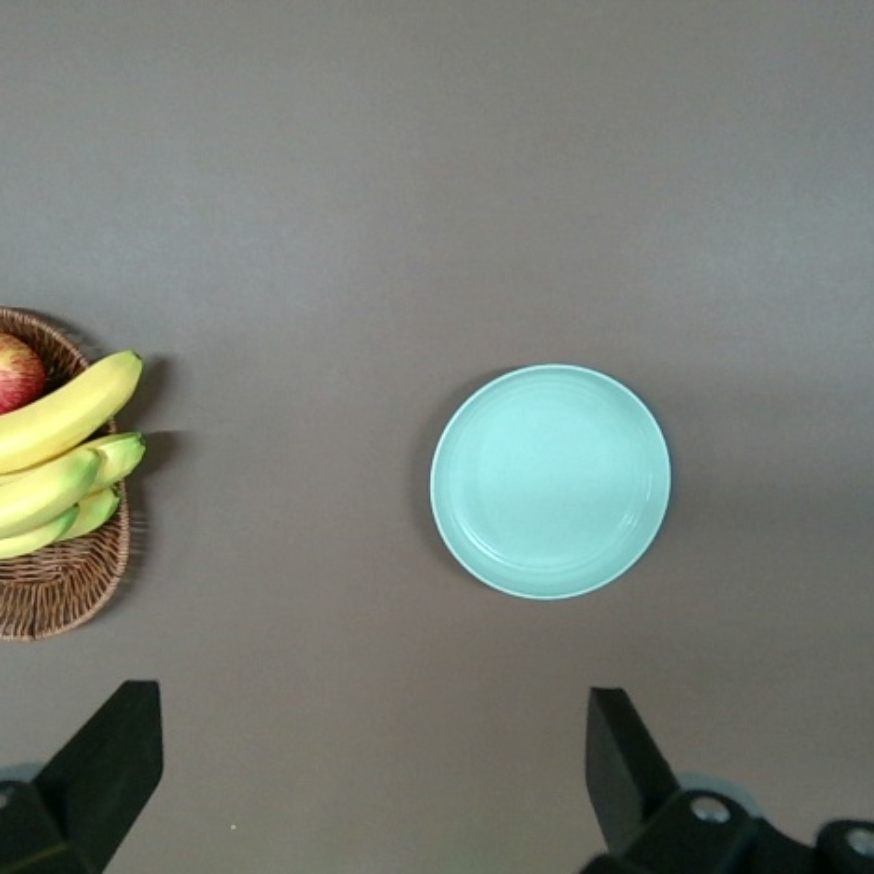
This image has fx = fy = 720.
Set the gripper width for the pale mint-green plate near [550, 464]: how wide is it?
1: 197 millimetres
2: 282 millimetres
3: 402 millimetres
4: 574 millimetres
1: 197 millimetres

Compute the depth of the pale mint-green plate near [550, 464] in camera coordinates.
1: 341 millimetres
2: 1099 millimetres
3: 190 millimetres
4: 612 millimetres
4: 612 millimetres

